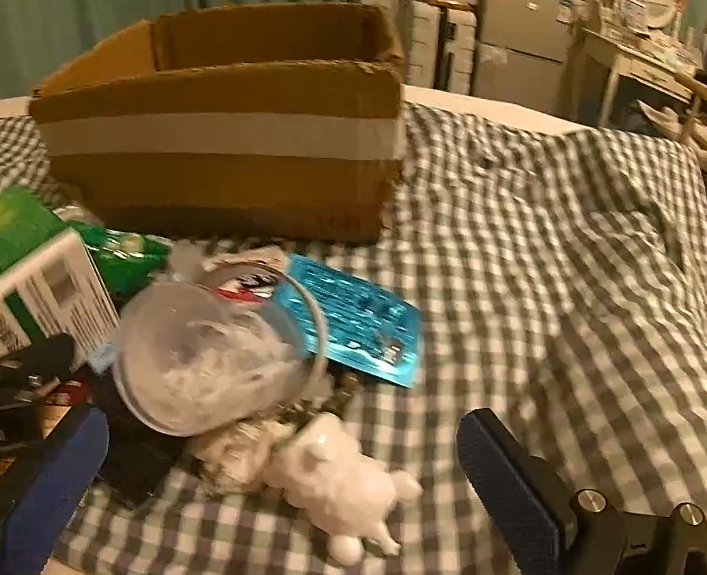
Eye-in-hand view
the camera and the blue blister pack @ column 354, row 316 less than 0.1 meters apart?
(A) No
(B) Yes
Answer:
A
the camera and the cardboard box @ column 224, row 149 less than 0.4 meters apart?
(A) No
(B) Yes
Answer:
B
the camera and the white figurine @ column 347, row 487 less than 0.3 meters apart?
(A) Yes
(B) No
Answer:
A
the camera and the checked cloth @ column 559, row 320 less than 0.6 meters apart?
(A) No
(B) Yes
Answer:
B
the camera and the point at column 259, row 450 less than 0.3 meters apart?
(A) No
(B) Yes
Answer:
B
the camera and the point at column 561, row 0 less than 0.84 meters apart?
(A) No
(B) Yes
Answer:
A
